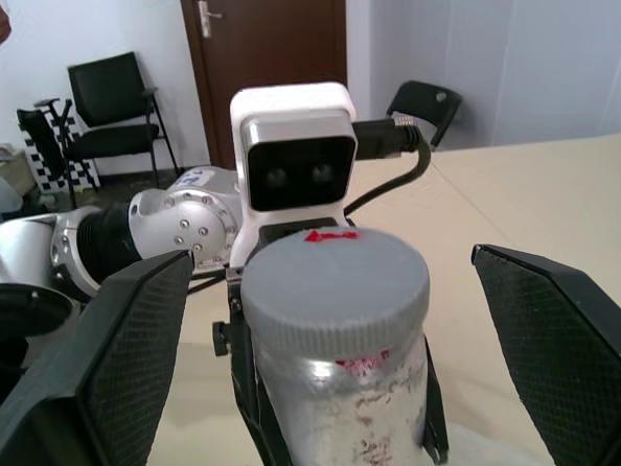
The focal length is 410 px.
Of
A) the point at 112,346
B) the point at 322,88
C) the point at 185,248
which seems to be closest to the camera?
the point at 112,346

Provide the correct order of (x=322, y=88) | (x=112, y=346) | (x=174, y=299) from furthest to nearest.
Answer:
(x=322, y=88)
(x=174, y=299)
(x=112, y=346)

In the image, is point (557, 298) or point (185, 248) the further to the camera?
point (185, 248)

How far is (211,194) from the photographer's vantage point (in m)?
0.243

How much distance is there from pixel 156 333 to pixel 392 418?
0.057 m

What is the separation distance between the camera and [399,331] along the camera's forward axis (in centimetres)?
8.8

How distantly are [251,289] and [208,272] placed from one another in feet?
0.619

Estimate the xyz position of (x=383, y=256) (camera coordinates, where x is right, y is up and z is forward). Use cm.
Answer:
(1.8, -0.6, 10.4)

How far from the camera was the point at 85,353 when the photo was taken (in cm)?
6.0

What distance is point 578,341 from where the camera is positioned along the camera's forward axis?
0.068m

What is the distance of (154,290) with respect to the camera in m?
0.078

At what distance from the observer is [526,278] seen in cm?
8.2

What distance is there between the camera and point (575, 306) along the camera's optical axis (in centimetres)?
6.9

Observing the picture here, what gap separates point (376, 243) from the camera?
4.30 inches

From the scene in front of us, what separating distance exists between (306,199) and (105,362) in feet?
0.382

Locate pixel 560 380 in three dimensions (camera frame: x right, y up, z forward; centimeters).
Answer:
(4.3, -2.6, 7.2)

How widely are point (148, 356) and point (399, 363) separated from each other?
0.052 metres

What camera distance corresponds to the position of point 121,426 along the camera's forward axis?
64 mm

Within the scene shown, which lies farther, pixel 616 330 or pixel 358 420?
pixel 358 420

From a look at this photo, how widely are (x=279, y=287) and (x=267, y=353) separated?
0.015m

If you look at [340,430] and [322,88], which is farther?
[322,88]

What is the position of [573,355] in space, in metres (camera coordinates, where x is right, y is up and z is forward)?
(0.044, -0.020, 0.069)

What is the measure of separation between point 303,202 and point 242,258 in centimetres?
4.3
